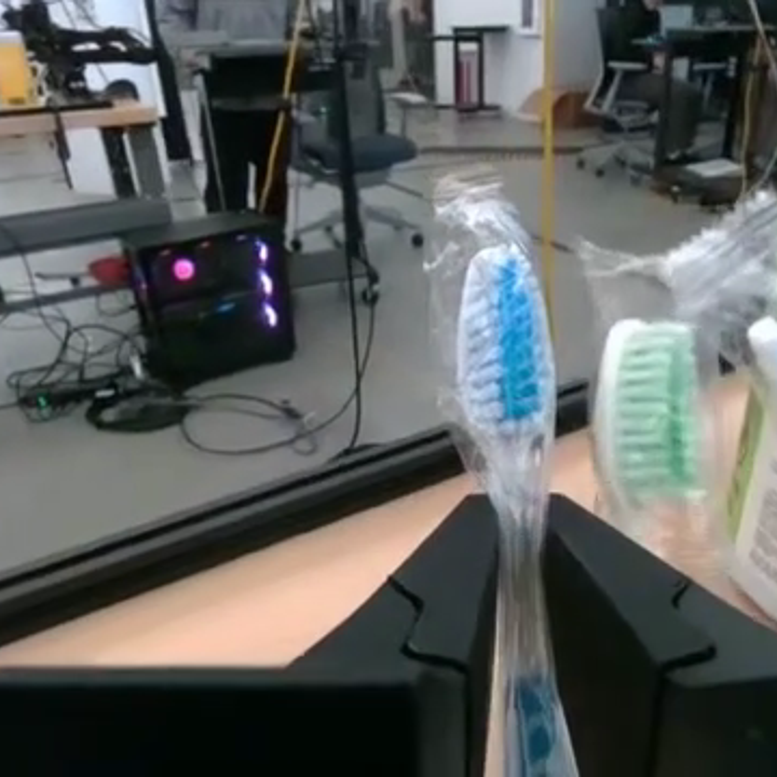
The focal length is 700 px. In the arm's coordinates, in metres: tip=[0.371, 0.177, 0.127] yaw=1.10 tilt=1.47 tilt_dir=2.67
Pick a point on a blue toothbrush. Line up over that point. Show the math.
Blue toothbrush: pixel (506, 346)
Where the gripper would land: (513, 517)
Offset right in the image ~ -0.002 m
Offset up in the image ~ 0.006 m
Image right, in the arm's axes = (cos(yaw), sin(yaw)) = (cos(1.10), sin(1.10)) = (0.454, 0.891)
Image up, in the arm's axes = (-sin(yaw), cos(yaw)) = (-0.891, 0.454)
Move = offset right * image right + offset up * image up = -0.002 * (0.454, 0.891) + 0.006 * (-0.891, 0.454) = (-0.006, 0.001) m
New position = tip + move = (0.371, 0.177) + (-0.006, 0.001) = (0.365, 0.178) m
Distance to move = sqrt((-0.006)**2 + 0.001**2) = 0.006 m
Lined up before the move (within 0.02 m)? 0.006 < 0.02, so yes
